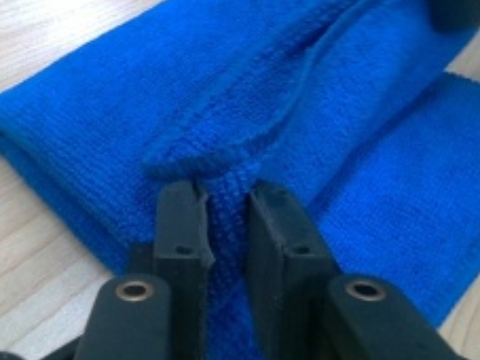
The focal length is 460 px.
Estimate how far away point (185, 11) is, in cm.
18.1
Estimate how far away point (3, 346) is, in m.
0.127
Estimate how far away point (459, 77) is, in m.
0.178
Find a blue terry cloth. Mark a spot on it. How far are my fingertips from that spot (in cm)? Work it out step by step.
Where the fingertips would meet: pixel (213, 223), depth ≈ 11.4 cm
Blue terry cloth: pixel (273, 81), depth ≈ 12.4 cm
Ahead = object depth - fingertip depth = 12.4 - 11.4 = 1.0 cm
Right of the fingertips ≈ 1.7 cm
Down from the fingertips ≈ -3.8 cm
Total distance = √(ahead² + right² + down²) = √(1.0² + 1.7² + (-3.8)²) = 4.3 cm
